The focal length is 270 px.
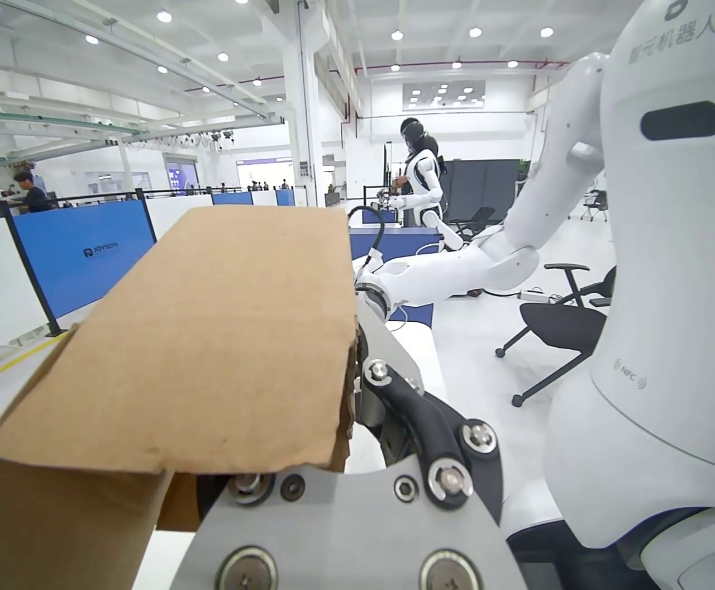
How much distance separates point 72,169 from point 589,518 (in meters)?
8.19

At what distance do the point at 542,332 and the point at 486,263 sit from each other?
3.606 ft

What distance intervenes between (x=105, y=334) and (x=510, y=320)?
2.55 m

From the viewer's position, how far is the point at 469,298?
102.79 inches

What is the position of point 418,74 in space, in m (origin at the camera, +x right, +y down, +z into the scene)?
(1.764, -5.732, 6.465)

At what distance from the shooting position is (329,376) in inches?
2.49

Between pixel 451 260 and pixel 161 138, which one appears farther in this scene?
pixel 161 138

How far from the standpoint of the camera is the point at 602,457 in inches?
10.52

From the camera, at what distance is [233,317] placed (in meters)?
0.07

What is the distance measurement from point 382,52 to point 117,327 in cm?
923.4

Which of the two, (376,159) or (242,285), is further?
(376,159)

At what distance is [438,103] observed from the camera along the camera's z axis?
656.2 cm

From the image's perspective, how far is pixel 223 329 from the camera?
69 mm

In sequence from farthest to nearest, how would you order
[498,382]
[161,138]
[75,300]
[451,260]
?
[161,138] > [75,300] > [498,382] > [451,260]

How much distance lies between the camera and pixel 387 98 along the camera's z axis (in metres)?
6.81

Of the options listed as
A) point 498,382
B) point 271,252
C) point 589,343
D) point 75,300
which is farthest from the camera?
point 75,300

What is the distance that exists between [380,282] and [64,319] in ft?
10.81

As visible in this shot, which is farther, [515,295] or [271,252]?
[515,295]

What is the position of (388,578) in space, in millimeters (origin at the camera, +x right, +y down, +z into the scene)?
(8, 54, 48)

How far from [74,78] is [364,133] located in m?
6.32

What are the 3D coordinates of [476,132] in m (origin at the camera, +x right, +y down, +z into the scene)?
(3.217, -4.267, 6.516)

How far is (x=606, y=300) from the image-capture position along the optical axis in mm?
1037

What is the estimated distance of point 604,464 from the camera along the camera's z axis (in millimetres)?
264
